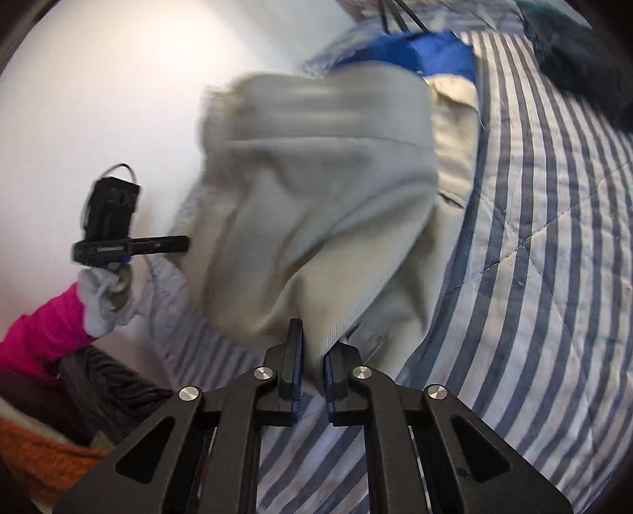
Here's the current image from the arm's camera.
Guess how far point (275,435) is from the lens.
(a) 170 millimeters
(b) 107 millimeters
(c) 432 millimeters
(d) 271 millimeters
(a) 170 millimeters
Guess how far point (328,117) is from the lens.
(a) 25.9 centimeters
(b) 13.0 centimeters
(b) 13.0 centimeters
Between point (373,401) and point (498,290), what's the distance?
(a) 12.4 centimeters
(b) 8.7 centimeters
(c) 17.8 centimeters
(a) 12.4 centimeters
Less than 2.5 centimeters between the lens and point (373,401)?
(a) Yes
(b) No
(b) No
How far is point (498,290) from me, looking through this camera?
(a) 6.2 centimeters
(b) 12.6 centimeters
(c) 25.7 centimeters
(b) 12.6 centimeters
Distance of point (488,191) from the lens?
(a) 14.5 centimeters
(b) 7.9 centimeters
(a) 14.5 centimeters
